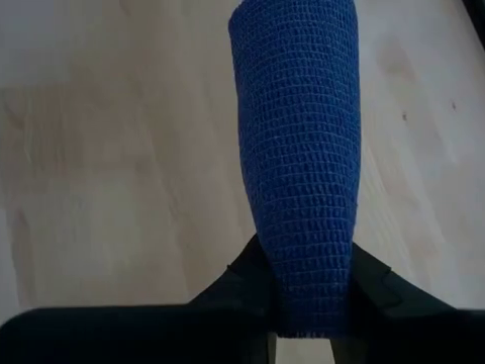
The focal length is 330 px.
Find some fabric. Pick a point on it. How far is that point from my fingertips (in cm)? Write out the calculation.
Where the fingertips would meet: pixel (298, 239), depth ≈ 10.9 cm
Fabric: pixel (294, 35), depth ≈ 8.0 cm
Forward = object depth - fingertip depth = 8.0 - 10.9 = -2.9 cm
Right of the fingertips ≈ -0.4 cm
Down from the fingertips ≈ -5.5 cm
Total distance = √(forward² + right² + down²) = √((-2.9)² + (-0.4)² + (-5.5)²) = 6.2 cm
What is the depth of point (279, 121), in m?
0.077
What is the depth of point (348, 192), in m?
0.078
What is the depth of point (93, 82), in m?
0.218
